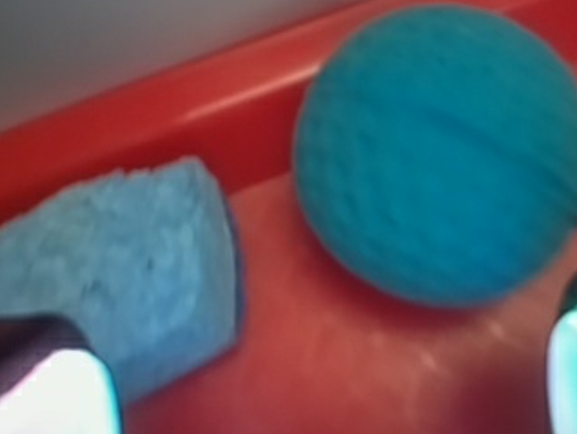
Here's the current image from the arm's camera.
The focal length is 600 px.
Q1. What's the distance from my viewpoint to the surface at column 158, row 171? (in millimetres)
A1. Approx. 90 millimetres.

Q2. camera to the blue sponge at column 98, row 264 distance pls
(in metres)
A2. Approx. 0.09 metres.

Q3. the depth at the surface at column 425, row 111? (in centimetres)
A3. Approx. 7 centimetres.

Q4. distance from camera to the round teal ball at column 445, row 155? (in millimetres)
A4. Approx. 69 millimetres.

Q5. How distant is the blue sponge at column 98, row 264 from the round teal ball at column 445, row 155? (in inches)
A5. Approx. 2 inches.

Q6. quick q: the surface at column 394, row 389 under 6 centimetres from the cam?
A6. Nope.

